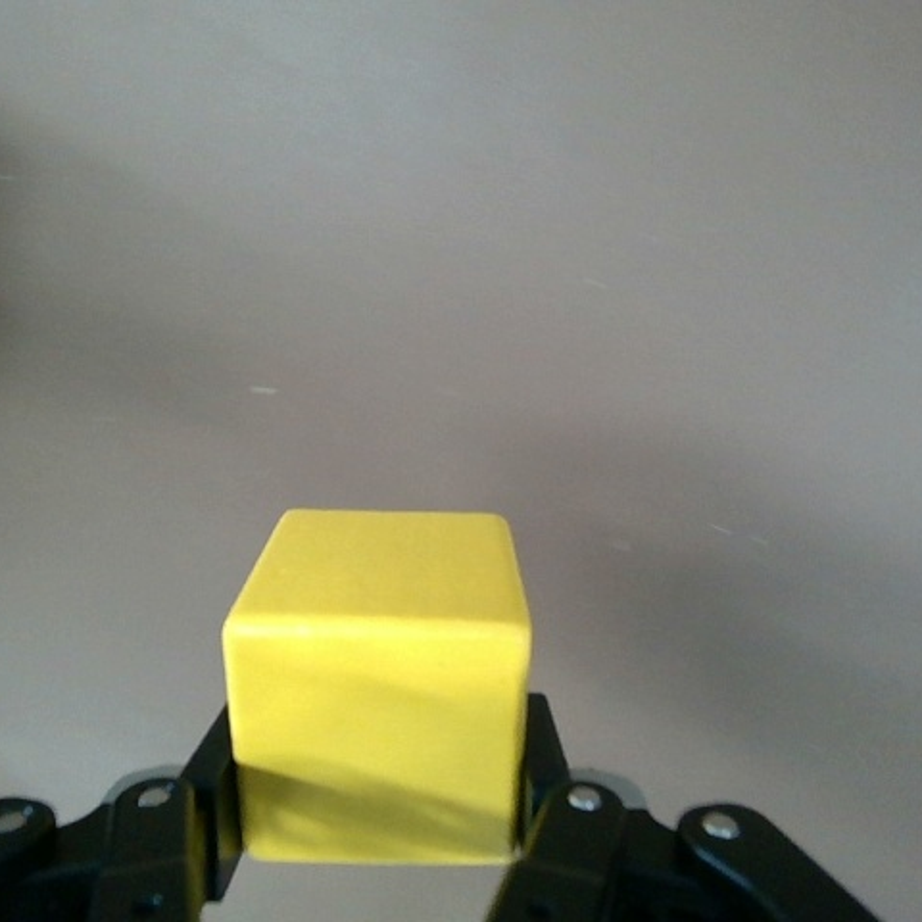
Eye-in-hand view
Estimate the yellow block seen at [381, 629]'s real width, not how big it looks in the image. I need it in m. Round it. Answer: 0.05 metres
